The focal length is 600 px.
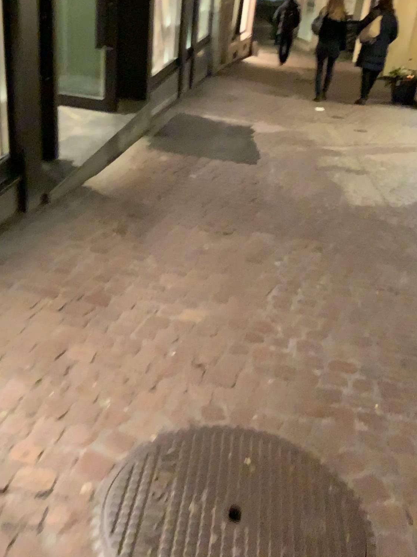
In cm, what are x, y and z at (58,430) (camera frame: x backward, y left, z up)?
(-181, 45, -45)

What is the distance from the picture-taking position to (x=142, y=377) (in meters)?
2.13

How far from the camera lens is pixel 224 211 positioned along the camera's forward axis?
3965 millimetres

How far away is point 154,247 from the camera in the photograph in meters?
3.23

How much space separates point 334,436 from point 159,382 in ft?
2.03

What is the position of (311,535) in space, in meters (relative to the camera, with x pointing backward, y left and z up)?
(-1.56, -0.27, -0.66)

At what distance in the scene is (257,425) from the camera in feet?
6.42

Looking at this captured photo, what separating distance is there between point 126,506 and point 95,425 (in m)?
0.34

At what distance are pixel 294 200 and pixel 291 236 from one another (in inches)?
31.9

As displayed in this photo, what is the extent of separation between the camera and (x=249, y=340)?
2453 millimetres

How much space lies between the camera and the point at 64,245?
3092mm

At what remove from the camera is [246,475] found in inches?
68.6

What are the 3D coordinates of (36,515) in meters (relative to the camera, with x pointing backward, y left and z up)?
(-1.52, 0.43, -0.59)

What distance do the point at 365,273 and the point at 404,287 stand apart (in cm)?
23

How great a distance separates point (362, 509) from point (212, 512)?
0.42 meters

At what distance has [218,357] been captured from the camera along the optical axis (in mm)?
2304

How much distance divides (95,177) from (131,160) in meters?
0.62

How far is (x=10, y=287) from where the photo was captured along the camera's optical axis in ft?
8.54
